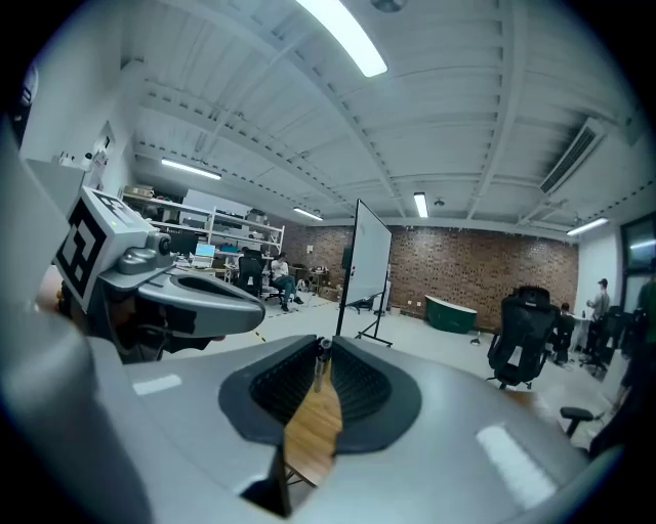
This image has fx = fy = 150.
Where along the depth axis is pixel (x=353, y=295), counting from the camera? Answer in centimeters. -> 131.9
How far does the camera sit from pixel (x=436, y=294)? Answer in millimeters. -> 3435
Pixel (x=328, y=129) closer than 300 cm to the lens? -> Yep.
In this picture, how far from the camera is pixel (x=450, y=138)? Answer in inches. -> 53.4
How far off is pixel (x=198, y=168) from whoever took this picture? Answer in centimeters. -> 209.9
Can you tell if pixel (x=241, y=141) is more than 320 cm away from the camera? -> Nope.
